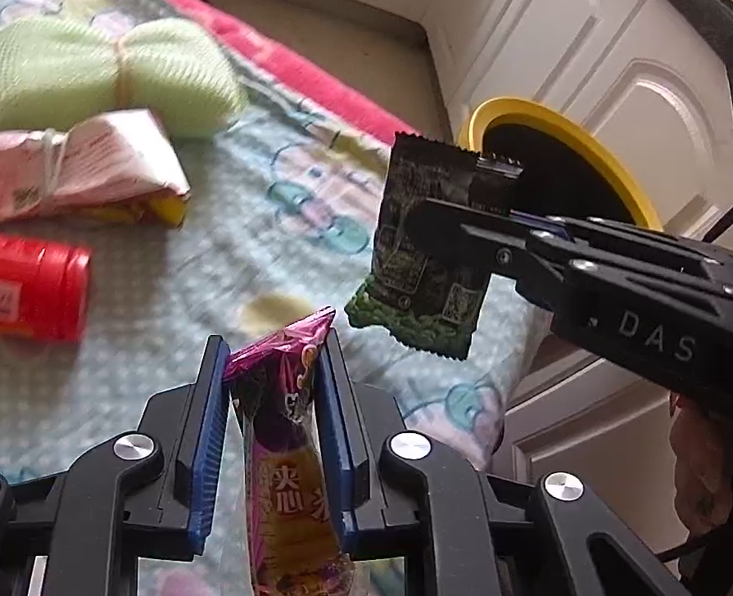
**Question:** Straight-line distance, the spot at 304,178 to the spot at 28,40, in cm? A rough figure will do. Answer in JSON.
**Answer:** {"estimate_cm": 15}

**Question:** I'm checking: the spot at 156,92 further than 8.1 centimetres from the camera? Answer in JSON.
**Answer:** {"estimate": true}

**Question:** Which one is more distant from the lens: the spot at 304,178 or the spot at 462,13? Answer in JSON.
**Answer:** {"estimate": "spot at 462,13"}

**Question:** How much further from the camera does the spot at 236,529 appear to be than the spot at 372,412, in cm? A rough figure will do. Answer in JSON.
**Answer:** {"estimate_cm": 5}

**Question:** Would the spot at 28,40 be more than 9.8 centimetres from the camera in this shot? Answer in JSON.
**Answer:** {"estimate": true}

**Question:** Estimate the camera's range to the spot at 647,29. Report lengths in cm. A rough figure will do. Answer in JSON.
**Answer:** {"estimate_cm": 56}

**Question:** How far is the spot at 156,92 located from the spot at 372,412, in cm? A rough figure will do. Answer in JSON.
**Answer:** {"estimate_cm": 17}

